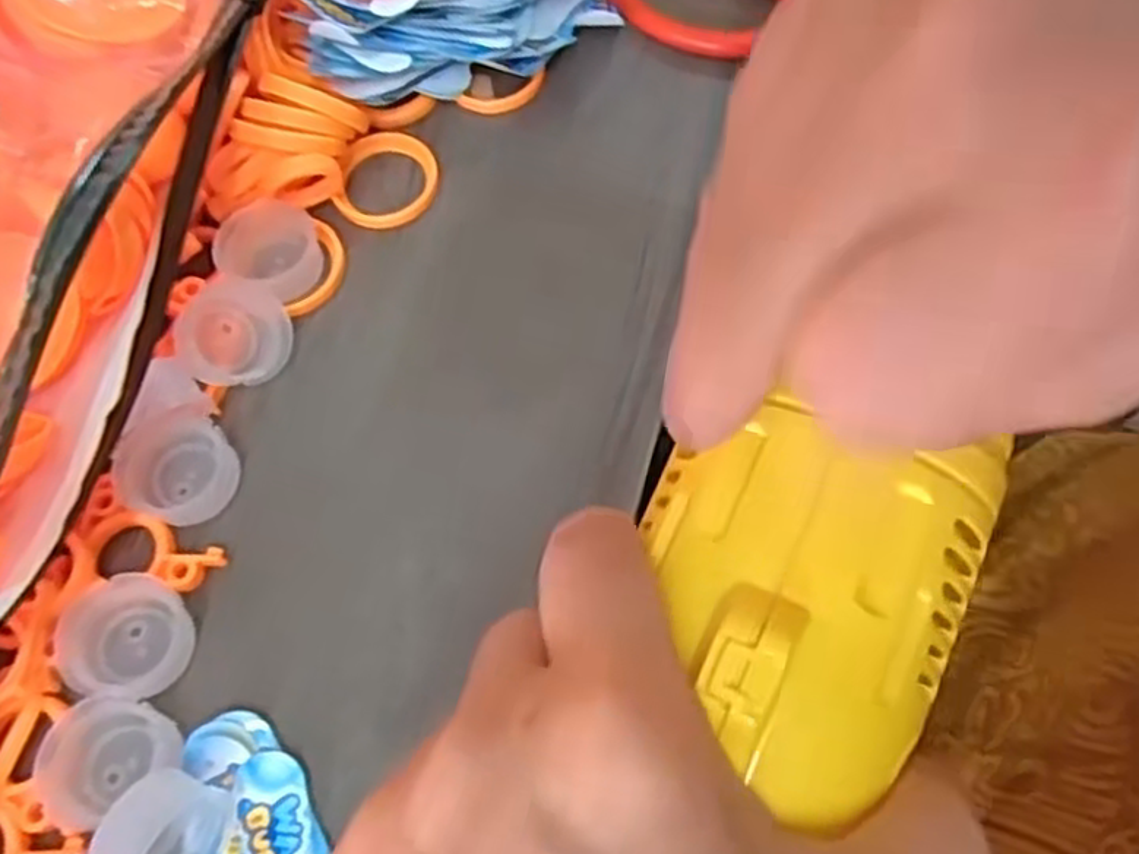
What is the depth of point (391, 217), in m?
0.316
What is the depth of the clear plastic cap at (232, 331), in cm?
28.6
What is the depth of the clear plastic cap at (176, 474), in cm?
27.1
